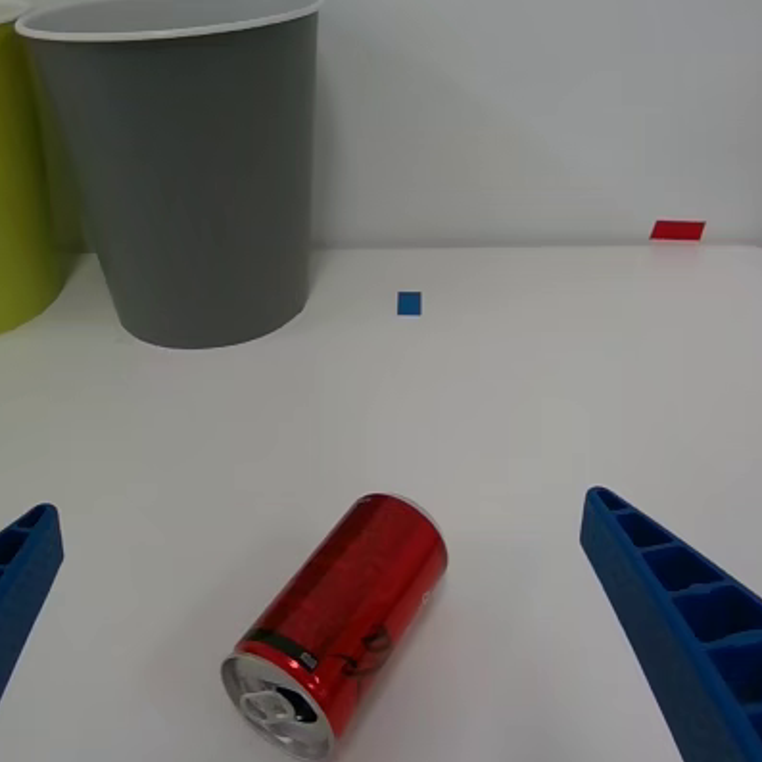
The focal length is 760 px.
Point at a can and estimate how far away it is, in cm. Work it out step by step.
Pixel: (340, 619)
Opposite edges: (262, 735), (407, 501)
Apparent span = sqrt((407 - 262)^2 + (735 - 501)^2) = 275 px
Actual span: about 11.3 cm
Distance from the camera = focal length * actual span / apparent span = 760 * 11.3 / 275 = 31.2 cm
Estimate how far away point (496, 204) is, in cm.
67.3
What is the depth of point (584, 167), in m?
0.65
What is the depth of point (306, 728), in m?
0.28
